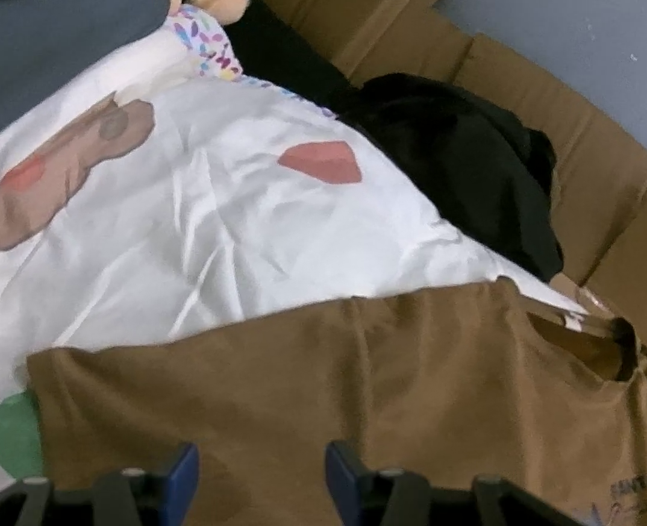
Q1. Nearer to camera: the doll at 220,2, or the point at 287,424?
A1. the point at 287,424

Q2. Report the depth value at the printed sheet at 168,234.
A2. Maybe 0.280 m.

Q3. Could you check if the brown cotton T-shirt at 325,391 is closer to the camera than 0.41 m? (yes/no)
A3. yes

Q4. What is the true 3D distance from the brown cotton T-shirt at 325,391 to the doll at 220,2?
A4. That's roughly 0.466 m.

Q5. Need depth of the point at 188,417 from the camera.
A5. I'd say 0.203 m.

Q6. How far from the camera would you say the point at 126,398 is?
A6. Its depth is about 0.195 m.

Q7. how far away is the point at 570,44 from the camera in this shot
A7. It's about 0.474 m away.

